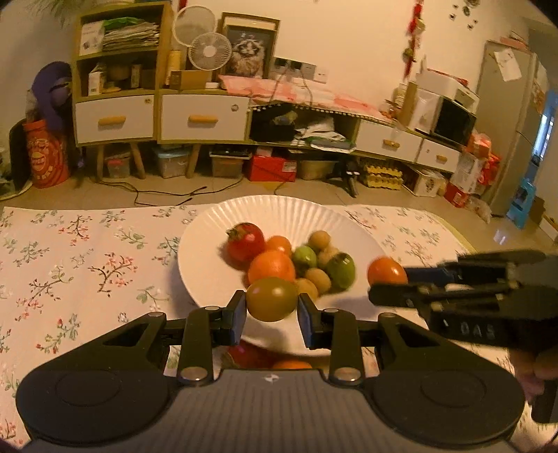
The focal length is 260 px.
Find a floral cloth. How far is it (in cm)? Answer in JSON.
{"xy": [78, 274], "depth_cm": 21.4}
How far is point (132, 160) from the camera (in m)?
1.016
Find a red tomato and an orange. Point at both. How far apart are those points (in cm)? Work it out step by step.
Red tomato: pixel (247, 243), depth ~ 23.4 cm
Orange: pixel (272, 263), depth ~ 22.3 cm
Difference across the image ~ 2.9 cm
Depth difference = 23.4 - 22.3 = 1.1 cm
Straight-line distance = sqrt(difference across the image**2 + depth difference**2) = sqrt(2.9**2 + 1.1**2) = 3.1 cm
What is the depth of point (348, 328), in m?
0.087
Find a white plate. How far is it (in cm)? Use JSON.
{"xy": [212, 282], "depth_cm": 21.1}
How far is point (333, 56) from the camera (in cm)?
112.3
